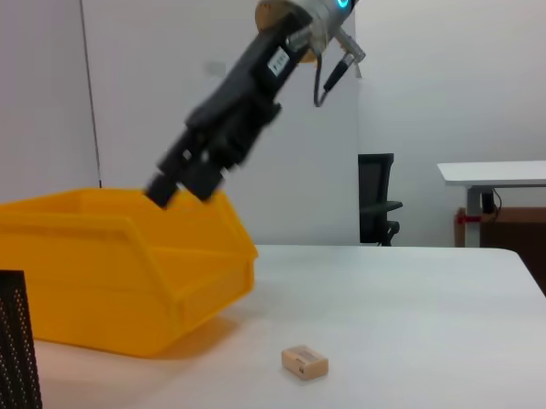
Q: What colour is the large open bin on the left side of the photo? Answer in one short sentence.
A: The large bin is yellow-orange.
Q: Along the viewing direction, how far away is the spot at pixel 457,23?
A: 8.7 ft
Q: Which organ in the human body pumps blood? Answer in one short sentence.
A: The heart pumps blood around the body.
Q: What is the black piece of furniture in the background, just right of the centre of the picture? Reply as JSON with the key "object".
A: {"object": "chair"}
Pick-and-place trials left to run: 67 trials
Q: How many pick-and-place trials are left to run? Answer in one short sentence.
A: There are 67 trials left to run.
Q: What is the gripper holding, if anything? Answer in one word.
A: Nothing
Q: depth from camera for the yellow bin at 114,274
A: 1.4 ft
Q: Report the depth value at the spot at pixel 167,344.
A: 1.4 ft
